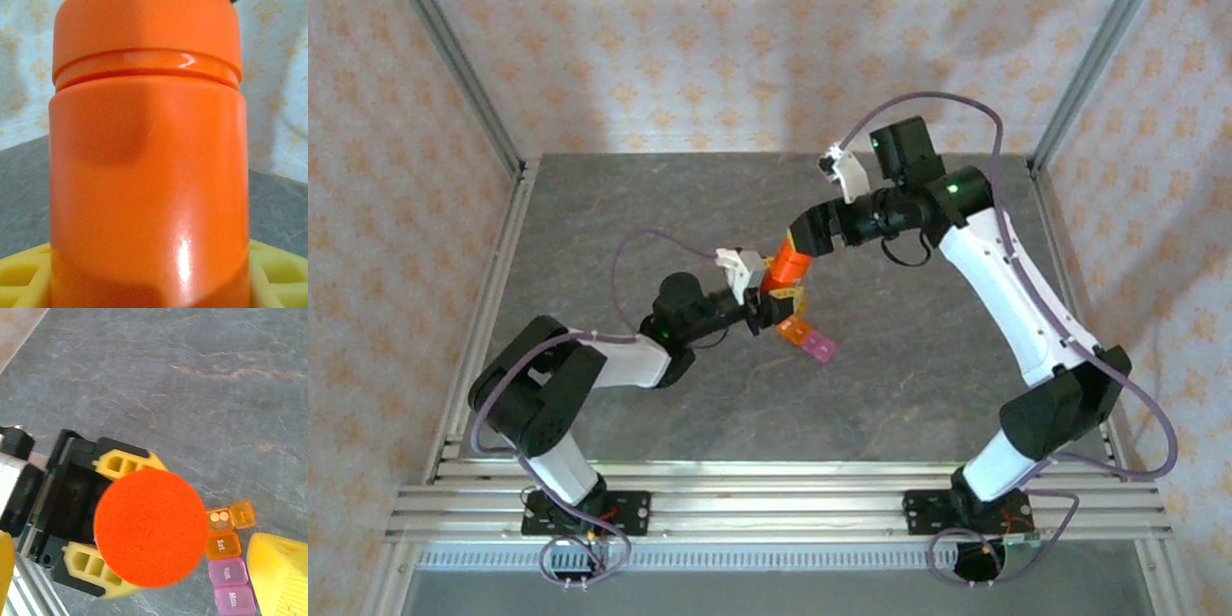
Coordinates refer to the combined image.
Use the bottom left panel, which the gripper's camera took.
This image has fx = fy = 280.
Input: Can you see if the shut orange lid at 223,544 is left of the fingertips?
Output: no
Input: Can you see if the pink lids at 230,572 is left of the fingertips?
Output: no
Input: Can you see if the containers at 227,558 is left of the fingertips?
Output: no
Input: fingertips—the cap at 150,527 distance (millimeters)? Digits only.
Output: 26
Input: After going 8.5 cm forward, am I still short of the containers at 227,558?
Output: yes
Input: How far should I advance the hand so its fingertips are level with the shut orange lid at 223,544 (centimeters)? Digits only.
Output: 17.2
